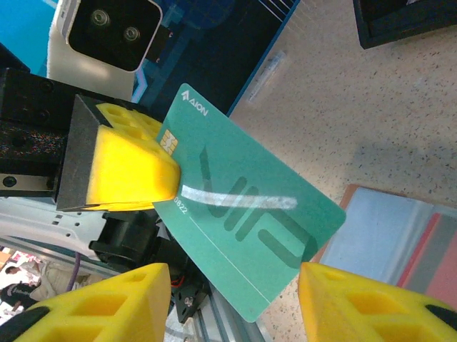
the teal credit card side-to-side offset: right: 4mm
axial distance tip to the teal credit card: 8mm
